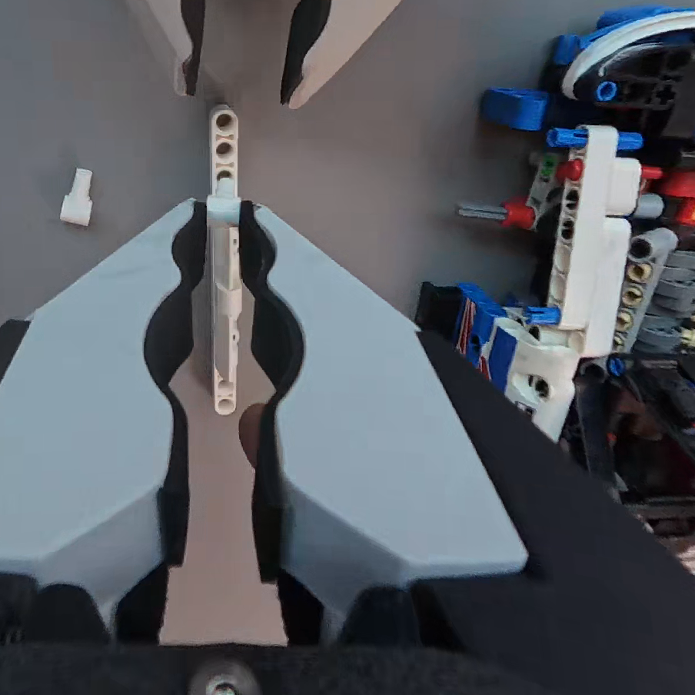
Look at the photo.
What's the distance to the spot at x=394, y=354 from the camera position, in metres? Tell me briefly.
The camera is 0.094 m from the spot at x=394, y=354.
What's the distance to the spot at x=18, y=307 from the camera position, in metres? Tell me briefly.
The camera is 0.179 m from the spot at x=18, y=307.
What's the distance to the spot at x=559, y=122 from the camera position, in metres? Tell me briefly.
The camera is 0.188 m from the spot at x=559, y=122.
